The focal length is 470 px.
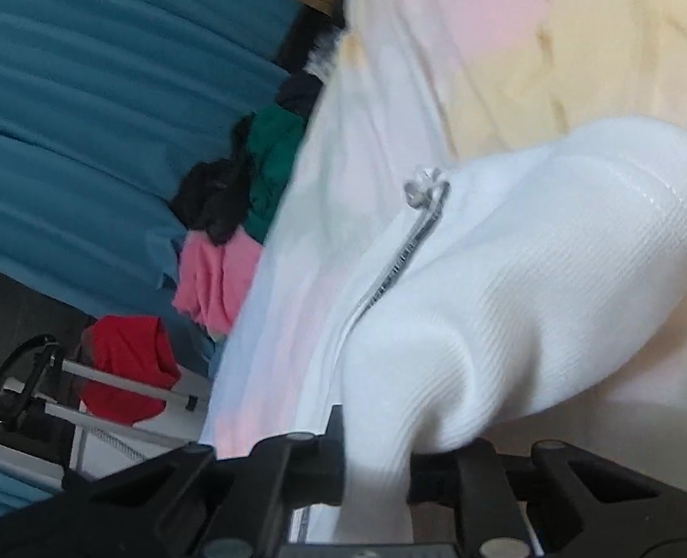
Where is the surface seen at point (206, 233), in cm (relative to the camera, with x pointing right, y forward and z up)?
(-34.9, 116.7, 11.9)

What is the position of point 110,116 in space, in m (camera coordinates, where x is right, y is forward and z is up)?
(-0.697, 1.228, 0.492)

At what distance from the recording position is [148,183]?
4.292 ft

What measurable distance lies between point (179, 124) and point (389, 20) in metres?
1.09

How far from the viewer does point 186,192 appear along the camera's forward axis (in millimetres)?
1231

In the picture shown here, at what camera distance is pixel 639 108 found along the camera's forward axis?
166 mm

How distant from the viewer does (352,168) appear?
36.6cm

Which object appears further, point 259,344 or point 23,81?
point 23,81

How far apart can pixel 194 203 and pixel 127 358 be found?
44.6 cm

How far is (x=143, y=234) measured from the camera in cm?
132.6

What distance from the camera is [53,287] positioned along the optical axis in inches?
48.37

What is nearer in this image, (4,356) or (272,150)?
(272,150)

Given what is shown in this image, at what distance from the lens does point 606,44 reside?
186 millimetres

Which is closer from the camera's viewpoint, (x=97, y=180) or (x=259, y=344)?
(x=259, y=344)

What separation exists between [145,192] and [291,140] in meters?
0.65

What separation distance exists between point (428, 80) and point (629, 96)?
0.519 ft

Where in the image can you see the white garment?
[539,289]

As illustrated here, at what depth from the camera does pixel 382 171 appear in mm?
328
